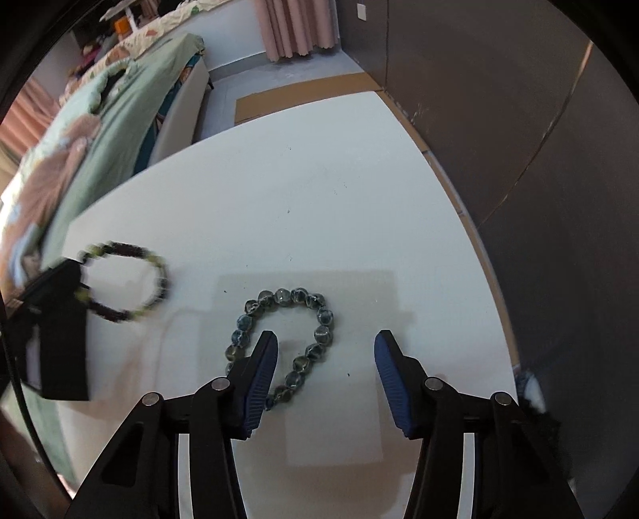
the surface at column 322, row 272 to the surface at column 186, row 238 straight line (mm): 106
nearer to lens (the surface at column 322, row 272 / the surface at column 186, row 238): surface at column 322, row 272
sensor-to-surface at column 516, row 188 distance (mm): 381
